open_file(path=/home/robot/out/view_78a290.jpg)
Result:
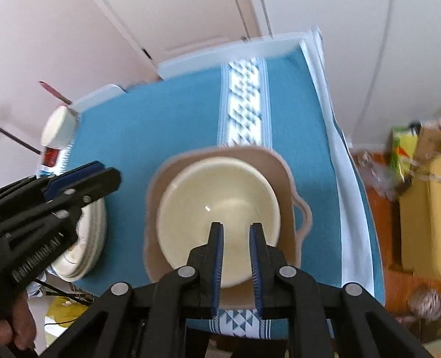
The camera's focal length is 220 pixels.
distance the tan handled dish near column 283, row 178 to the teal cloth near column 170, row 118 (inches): 9.8
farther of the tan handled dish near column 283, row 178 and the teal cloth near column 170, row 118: teal cloth
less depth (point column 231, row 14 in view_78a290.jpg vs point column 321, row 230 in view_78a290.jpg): point column 321, row 230 in view_78a290.jpg
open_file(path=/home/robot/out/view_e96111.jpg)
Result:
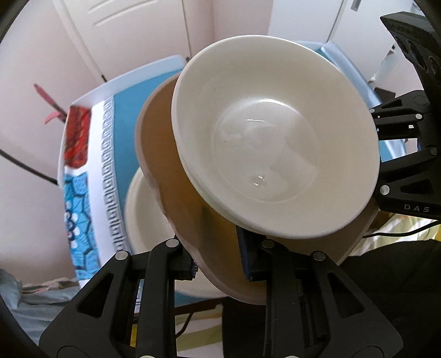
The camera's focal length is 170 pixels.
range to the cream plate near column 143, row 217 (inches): 7.9
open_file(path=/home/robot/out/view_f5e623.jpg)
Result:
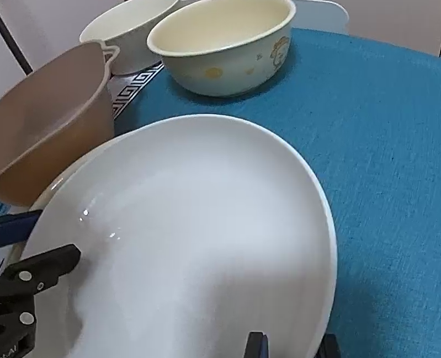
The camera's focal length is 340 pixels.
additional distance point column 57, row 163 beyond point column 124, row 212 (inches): 1.8
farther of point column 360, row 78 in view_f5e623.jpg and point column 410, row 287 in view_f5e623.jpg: point column 360, row 78 in view_f5e623.jpg
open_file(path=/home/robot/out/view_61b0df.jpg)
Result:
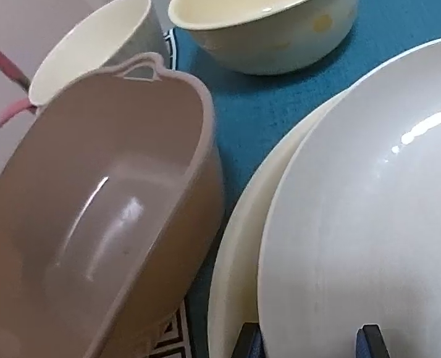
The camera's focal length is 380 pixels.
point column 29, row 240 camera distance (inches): 9.8
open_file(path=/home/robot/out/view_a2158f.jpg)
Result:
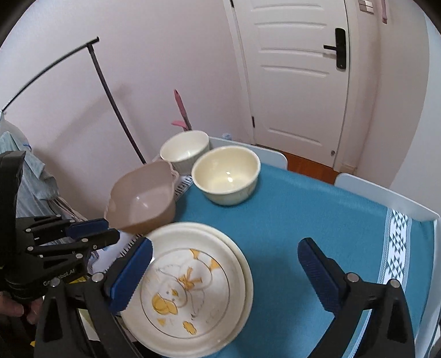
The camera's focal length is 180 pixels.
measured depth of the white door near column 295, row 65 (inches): 40.2
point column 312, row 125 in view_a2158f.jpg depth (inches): 50.7
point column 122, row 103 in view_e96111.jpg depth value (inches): 12.2
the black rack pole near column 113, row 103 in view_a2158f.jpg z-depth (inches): 20.5
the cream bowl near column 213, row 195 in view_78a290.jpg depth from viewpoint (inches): 9.9
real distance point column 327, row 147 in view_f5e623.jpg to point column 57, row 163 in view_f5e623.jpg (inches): 8.1
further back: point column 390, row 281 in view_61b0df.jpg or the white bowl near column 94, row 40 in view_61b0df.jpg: white bowl near column 94, row 40 in view_61b0df.jpg
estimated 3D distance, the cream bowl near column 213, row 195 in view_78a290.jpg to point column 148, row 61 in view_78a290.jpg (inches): 70.2
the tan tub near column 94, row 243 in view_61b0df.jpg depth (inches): 10.1
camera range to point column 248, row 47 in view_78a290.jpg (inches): 13.1
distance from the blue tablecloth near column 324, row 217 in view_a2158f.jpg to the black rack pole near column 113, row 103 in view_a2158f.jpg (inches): 28.2
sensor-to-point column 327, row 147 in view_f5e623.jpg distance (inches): 9.7
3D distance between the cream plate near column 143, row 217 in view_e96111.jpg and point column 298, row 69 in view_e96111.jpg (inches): 9.2
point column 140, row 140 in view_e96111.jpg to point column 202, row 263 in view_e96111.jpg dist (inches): 2.8
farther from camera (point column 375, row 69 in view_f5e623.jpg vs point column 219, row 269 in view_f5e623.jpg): point column 375, row 69 in view_f5e623.jpg
